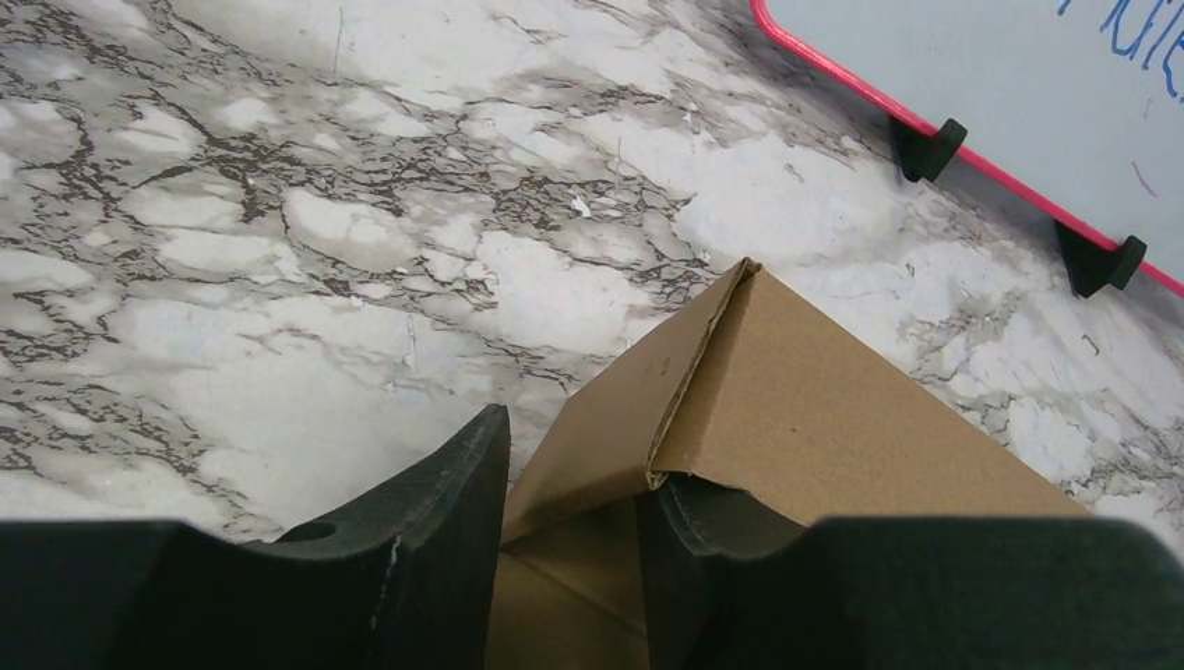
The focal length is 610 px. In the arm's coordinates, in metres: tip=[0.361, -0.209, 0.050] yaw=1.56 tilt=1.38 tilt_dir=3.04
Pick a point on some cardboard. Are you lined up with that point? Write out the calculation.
Cardboard: pixel (750, 401)
Going straight down, the gripper lands at: (548, 434)
Gap right in the image ~ 0.018 m
Gap up in the image ~ -0.009 m, after correcting for the viewing angle (in raw pixels, the point is above the landing spot)
Image right, in the arm's axes = (cos(yaw), sin(yaw)) = (cos(1.56), sin(1.56)) = (0.011, 1.000)
Image up, in the arm's axes = (-sin(yaw), cos(yaw)) = (-1.000, 0.011)
Move = gap right * image right + gap up * image up = 0.018 * (0.011, 1.000) + (-0.009) * (-1.000, 0.011) = (0.009, 0.018) m
Target = tip + move = (0.361, -0.209) + (0.009, 0.018) = (0.370, -0.191) m
Distance to move = sqrt(0.009**2 + 0.018**2) = 0.02012 m
Lined up (within 0.02 m)? 0.02012 >= 0.02, so no
